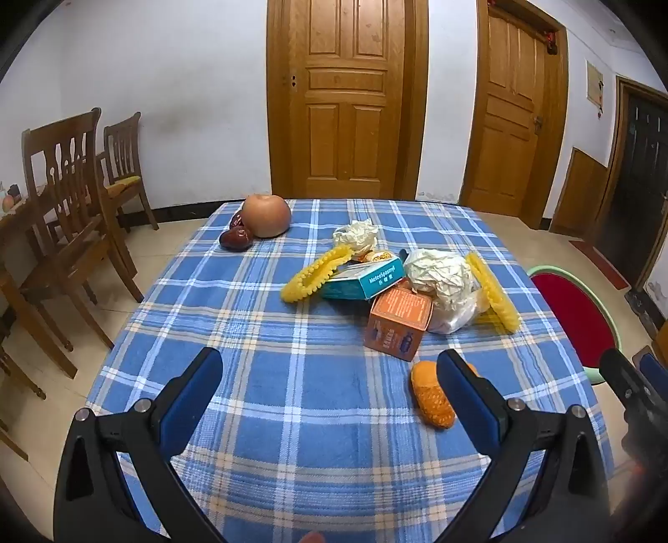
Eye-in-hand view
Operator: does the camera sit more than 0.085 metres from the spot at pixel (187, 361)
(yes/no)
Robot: yes
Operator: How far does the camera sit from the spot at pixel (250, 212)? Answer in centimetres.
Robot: approximately 35.1 centimetres
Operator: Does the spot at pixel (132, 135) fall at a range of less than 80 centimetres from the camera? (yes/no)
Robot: no
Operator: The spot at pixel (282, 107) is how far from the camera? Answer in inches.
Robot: approximately 54.5 inches
